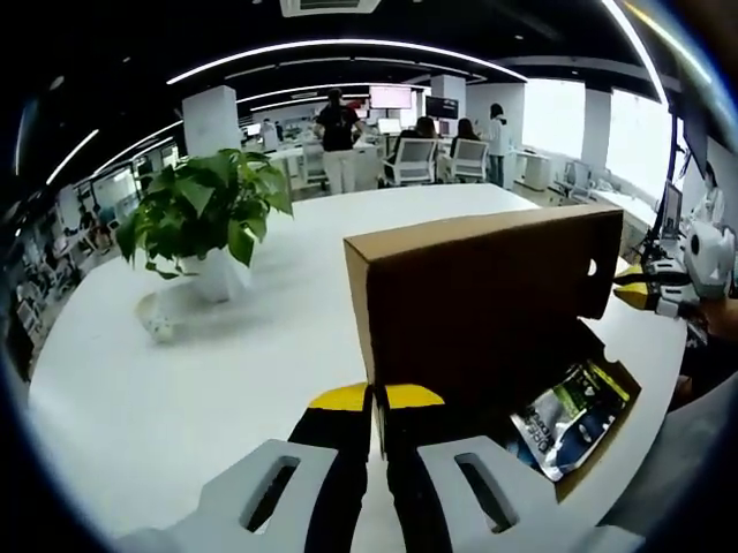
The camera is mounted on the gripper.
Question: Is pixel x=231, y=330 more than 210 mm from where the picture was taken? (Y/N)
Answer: Y

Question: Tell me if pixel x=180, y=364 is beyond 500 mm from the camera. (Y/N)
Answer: N

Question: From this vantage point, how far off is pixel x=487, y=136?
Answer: 2935 mm

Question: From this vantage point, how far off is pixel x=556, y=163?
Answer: 3529 mm

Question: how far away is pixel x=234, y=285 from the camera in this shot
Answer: 436 mm

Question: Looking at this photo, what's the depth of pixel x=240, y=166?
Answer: 375 mm

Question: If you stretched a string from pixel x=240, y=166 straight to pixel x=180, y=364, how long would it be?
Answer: 379 mm

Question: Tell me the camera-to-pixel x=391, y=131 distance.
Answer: 3001 mm

